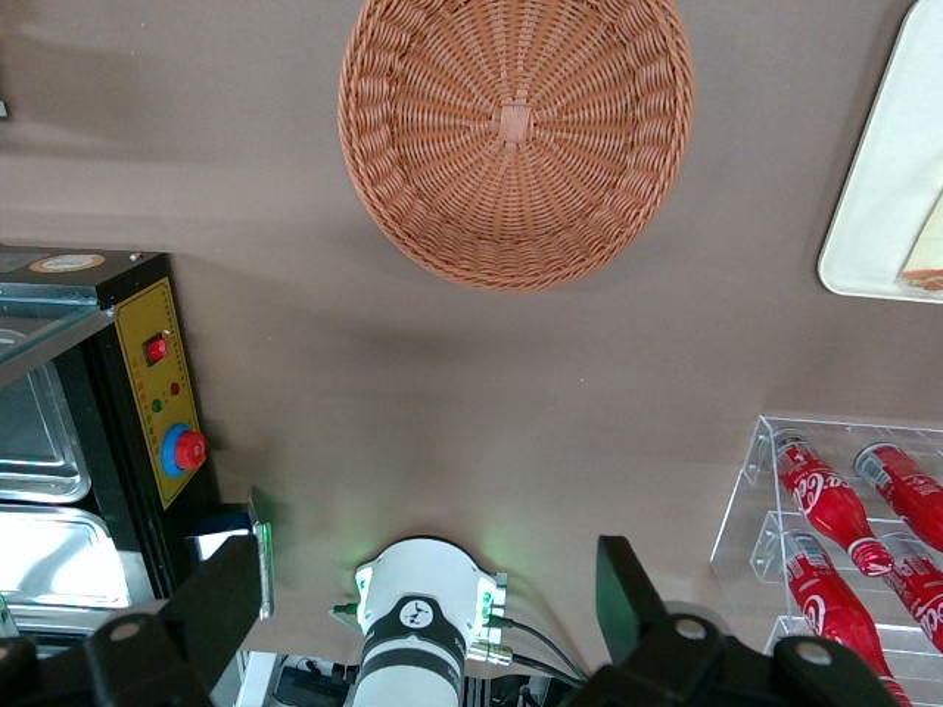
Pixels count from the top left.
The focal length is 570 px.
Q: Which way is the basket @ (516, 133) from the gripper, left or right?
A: Right.
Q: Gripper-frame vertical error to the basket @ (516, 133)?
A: Up: 0.196 metres.
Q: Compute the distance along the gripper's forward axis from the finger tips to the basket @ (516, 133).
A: Approximately 0.388 metres.
